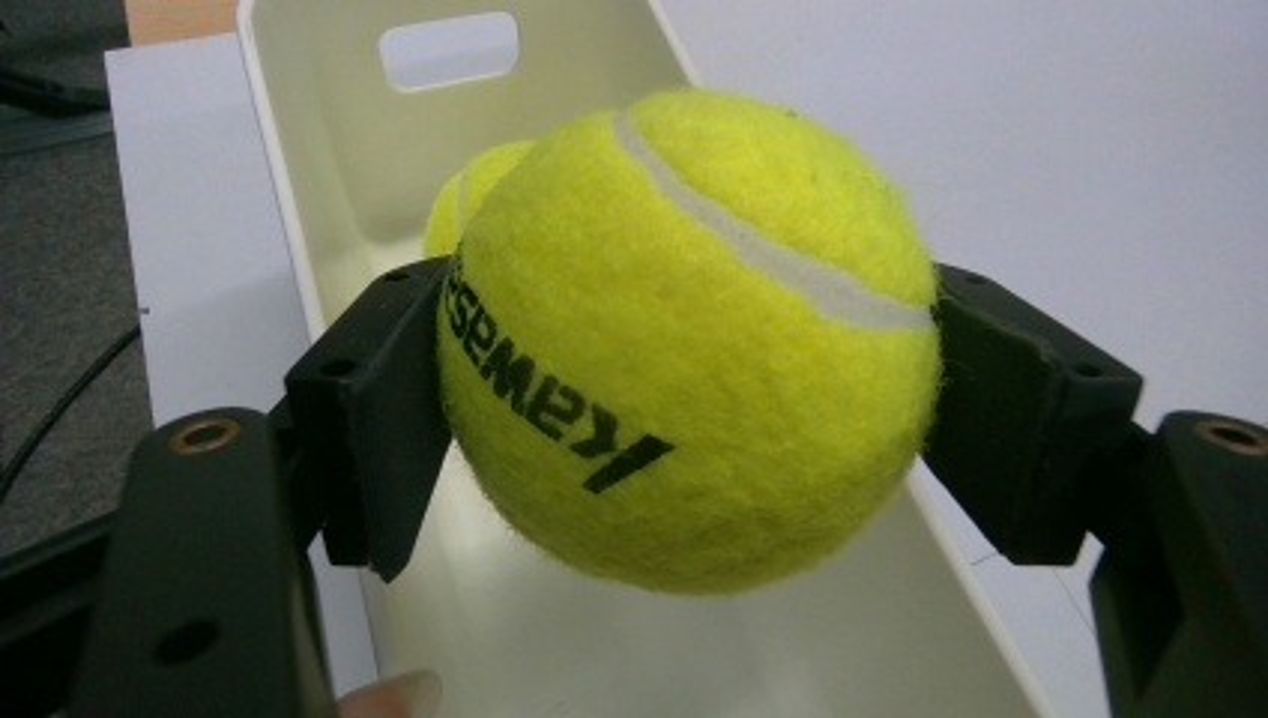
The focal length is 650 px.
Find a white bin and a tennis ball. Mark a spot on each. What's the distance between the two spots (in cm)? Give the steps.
White bin: pixel (865, 638), depth ≈ 14.2 cm
Tennis ball: pixel (689, 339), depth ≈ 7.0 cm
Gap in the image plane ≈ 7.8 cm
Depth gap = 14.2 - 7.0 = 7.2 cm
Straight-line distance = √(gap in the image plane² + depth gap²) = √(7.8² + 7.2²) = 10.6 cm
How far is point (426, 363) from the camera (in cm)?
9.2
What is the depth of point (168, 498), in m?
0.063
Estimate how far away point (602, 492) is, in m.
0.077
